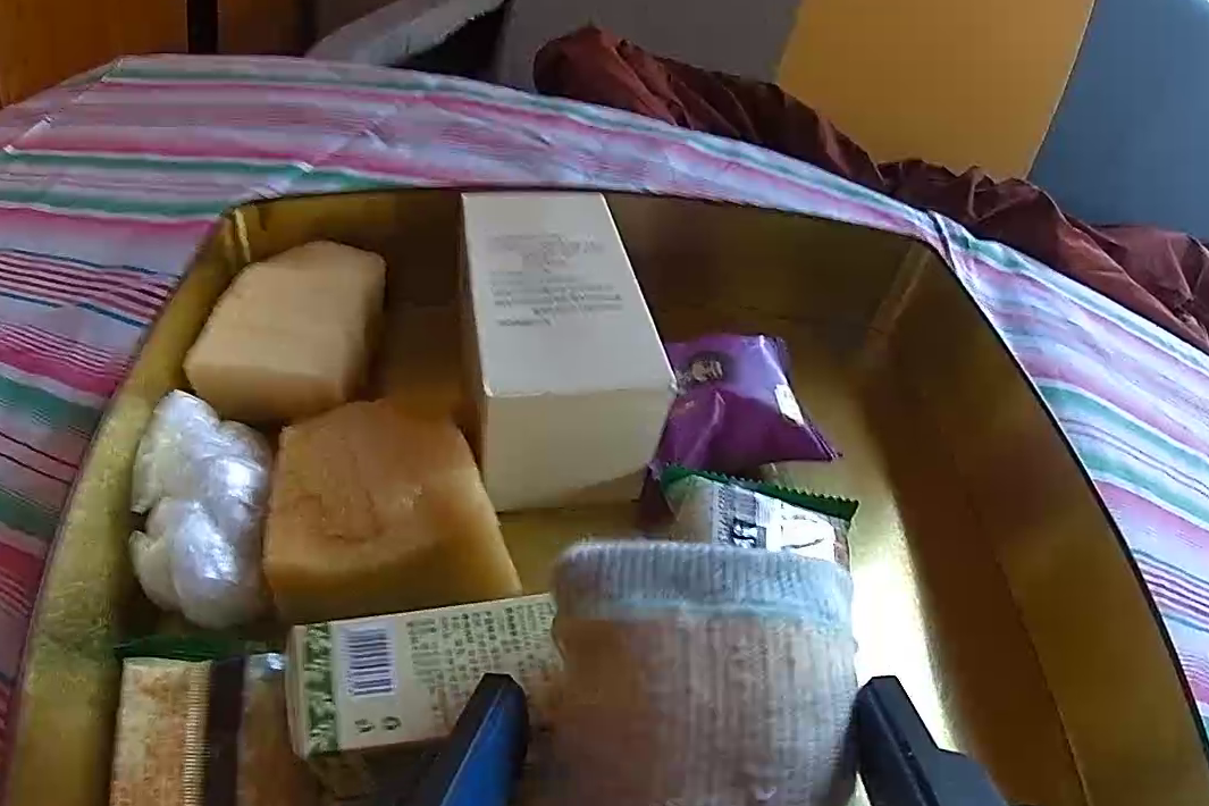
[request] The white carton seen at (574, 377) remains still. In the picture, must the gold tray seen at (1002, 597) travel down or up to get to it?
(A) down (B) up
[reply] B
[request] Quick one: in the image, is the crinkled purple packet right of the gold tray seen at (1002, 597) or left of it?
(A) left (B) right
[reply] A
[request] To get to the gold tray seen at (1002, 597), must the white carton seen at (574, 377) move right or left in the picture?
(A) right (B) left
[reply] A
